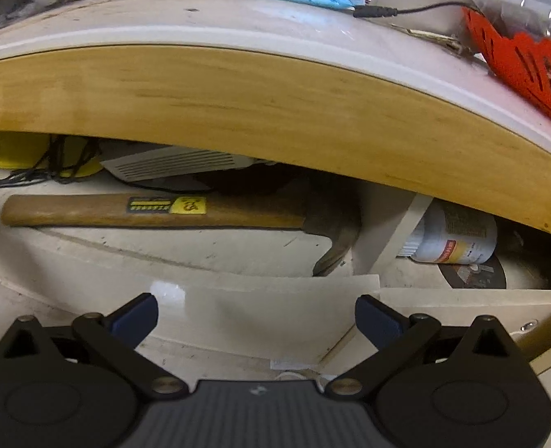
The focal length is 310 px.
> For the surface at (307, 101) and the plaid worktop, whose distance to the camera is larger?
I can't spot any plaid worktop.
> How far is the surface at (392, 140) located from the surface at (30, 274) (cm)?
34.8 centimetres.
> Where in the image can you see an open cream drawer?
(257, 308)
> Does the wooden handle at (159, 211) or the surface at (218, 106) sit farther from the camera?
The wooden handle at (159, 211).
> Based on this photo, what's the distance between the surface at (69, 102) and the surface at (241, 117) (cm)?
8.5 centimetres.
